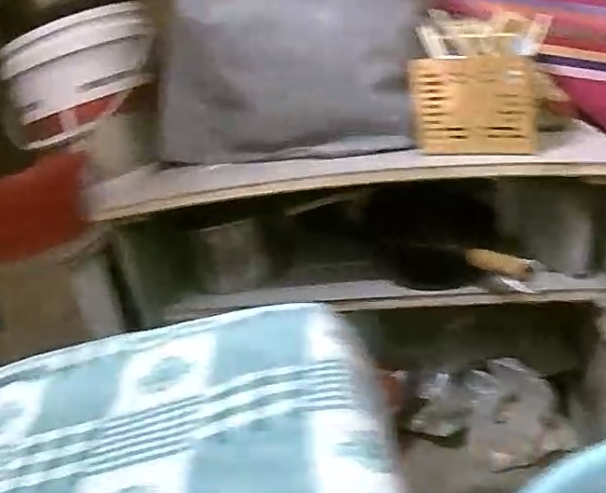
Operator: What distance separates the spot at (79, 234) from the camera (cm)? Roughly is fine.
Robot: Approximately 86 centimeters.
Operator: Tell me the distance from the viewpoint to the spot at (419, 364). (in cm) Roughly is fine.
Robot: Roughly 98 centimeters.
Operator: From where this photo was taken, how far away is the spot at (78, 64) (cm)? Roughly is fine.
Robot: The depth is 95 centimeters.
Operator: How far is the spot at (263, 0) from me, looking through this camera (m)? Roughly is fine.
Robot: I'd estimate 0.79 meters.
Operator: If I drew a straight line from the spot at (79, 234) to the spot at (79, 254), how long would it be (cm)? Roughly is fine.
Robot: Close to 10 centimeters.
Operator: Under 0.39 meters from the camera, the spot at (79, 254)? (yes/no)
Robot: No
